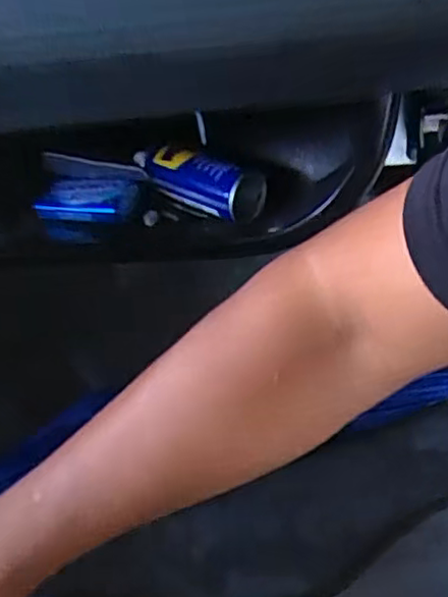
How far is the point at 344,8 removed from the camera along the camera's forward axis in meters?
0.399

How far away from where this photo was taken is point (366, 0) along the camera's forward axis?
39.5cm

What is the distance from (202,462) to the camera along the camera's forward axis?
1.076 ft

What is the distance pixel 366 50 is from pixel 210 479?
10.80 inches

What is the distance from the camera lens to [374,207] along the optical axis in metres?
0.308

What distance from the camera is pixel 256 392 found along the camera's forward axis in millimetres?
315

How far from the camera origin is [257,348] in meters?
0.309

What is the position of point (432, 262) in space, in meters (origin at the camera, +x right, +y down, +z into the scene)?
(0.085, -0.015, 0.264)

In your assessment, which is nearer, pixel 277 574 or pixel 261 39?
pixel 261 39

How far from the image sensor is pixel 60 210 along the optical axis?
1.893ft

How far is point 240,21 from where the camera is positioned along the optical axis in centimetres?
41.3

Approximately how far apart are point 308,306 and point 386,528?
49.0 cm

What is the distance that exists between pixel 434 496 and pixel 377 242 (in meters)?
0.510

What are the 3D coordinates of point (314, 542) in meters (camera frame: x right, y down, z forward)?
(0.099, 0.268, 0.697)

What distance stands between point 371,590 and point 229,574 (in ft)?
0.490

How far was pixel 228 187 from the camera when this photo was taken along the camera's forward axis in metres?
0.522

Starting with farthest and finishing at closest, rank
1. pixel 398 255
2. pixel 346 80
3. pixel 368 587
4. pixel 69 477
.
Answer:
pixel 368 587, pixel 346 80, pixel 69 477, pixel 398 255

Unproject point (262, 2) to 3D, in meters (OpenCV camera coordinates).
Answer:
(0.023, -0.173, 0.399)

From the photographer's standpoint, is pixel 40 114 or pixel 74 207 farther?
pixel 74 207

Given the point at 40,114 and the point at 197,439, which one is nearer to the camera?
the point at 197,439

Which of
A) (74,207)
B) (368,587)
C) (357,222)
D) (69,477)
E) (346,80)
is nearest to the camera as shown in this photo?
(357,222)

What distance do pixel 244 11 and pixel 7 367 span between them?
0.608 meters

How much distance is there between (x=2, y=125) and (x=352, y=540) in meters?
0.535
